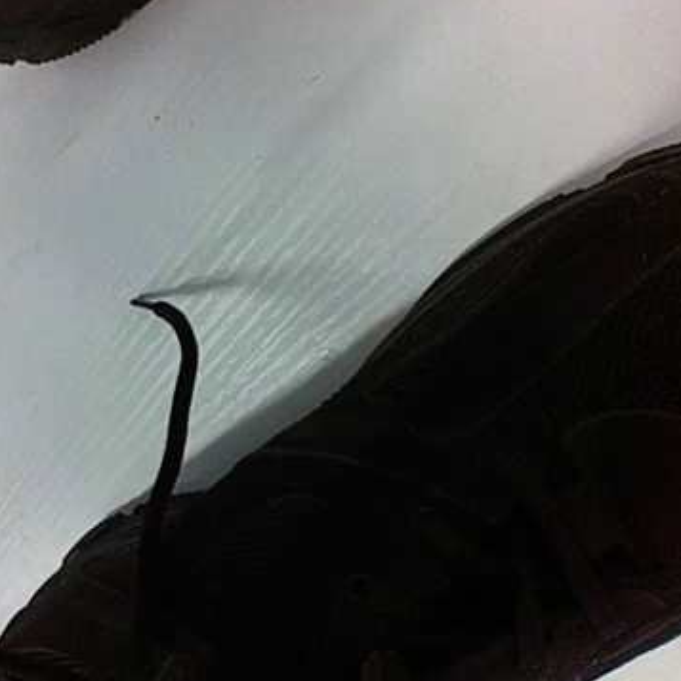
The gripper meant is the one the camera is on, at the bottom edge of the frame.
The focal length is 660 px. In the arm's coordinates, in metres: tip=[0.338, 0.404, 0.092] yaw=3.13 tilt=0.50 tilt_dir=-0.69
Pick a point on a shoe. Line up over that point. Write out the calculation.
Shoe: pixel (647, 384)
Where the gripper would land: (309, 658)
Gap right in the picture ≈ 0.048 m
Gap up in the picture ≈ 0.046 m
Picture right, in the arm's axes = (cos(yaw), sin(yaw)) = (cos(3.13), sin(3.13)) = (-1.000, 0.012)
Picture up, in the arm's axes = (-sin(yaw), cos(yaw)) = (-0.012, -1.000)
Move = gap right × picture right + gap up × picture up = 0.048 × (-1.000, 0.012) + 0.046 × (-0.012, -1.000) = (-0.049, -0.045) m
New position = tip + move = (0.338, 0.404) + (-0.049, -0.045) = (0.289, 0.359) m
Length of the move = √((-0.049)² + (-0.045)²) = 0.067 m
Lined up before moving (within 0.02 m)? 0.067 ≥ 0.02, so no
